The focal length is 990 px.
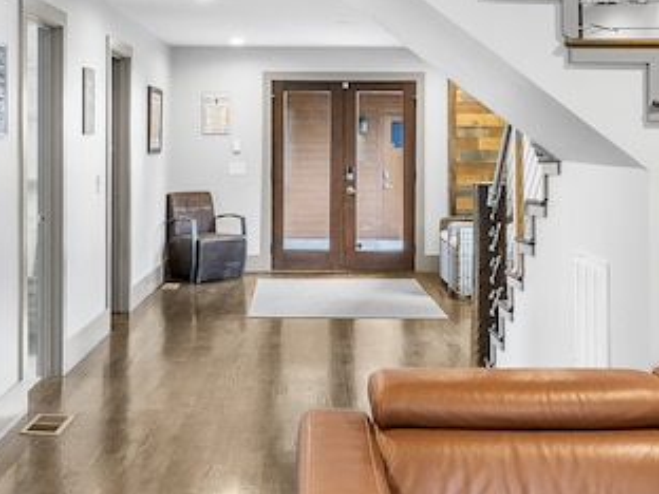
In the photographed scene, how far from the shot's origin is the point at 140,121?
8.52 metres

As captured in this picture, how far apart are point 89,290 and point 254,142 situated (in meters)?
4.34

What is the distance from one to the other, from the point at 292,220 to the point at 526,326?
6.06 meters

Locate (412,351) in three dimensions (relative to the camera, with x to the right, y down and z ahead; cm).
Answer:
(56, 69, 667)

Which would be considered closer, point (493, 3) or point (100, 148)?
point (493, 3)

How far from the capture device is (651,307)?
3160 mm

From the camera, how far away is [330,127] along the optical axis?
34.8 feet

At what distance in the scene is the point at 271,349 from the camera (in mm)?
6707

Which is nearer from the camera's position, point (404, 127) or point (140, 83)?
point (140, 83)

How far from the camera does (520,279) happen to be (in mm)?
4935

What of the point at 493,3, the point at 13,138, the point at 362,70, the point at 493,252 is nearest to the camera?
the point at 493,3

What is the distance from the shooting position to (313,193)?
35.0ft

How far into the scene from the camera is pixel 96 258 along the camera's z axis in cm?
680

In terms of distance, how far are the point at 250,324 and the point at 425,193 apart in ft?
11.6

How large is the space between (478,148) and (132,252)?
406 centimetres

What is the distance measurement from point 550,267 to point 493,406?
1809 mm

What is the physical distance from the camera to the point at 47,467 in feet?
14.2

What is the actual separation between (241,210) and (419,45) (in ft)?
23.1

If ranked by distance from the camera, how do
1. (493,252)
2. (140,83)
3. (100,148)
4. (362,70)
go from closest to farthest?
(493,252) → (100,148) → (140,83) → (362,70)

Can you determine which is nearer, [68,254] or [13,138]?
[13,138]

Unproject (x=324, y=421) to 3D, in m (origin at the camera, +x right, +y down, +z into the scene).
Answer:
(-0.01, 0.46, 2.64)

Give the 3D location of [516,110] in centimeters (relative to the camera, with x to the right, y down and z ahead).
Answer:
(70, -51, 370)

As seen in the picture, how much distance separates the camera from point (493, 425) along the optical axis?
8.66 ft
